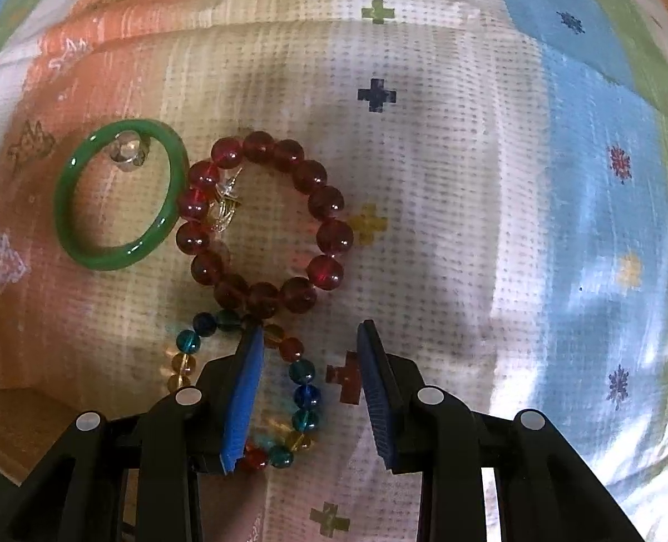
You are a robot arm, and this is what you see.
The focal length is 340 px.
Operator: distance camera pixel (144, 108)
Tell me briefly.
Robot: Around 0.13 m.
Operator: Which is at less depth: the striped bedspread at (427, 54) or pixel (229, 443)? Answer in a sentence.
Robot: Pixel (229, 443) is closer to the camera.
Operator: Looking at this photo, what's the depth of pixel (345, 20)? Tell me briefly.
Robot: Somewhere near 0.14 m.
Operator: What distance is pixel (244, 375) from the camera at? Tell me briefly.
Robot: 0.09 m or so.
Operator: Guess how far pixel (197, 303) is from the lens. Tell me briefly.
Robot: Somewhere near 0.13 m.
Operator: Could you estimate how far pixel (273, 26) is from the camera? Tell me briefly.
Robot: Depth: 0.14 m.
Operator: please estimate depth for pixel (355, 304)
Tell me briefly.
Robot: 0.12 m from the camera.
